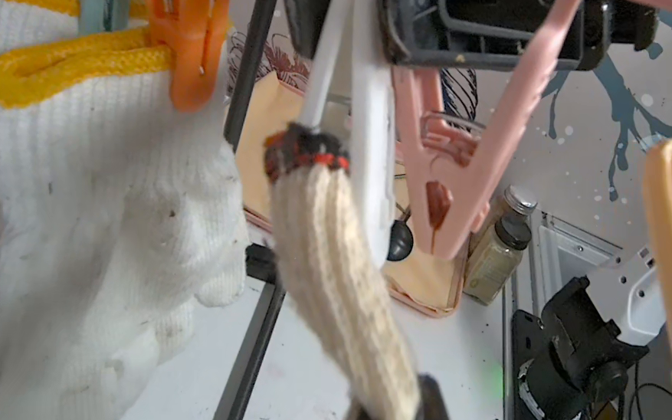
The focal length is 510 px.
The image puts point (380,48) at a depth of 10.1 centimeters.
Of the pair point (483,256) and the knit glove at (345,288), the one farther out is point (483,256).
Seen from the camera, the white pin at (370,138) lies at a depth of 10.5 centimeters.
Point (529,418) has a depth from the camera of 55.9 centimeters.
Of point (432,205) and point (573,317), the one with the larger depth is point (573,317).
Relative to the camera, point (529,235) sits at a depth of 60.3 centimeters.
Looking through the camera, point (634,354) is about 47.1 centimeters away.
The distance separating point (573,317) and the knit glove at (345,288) is roughly 46.8 centimeters.
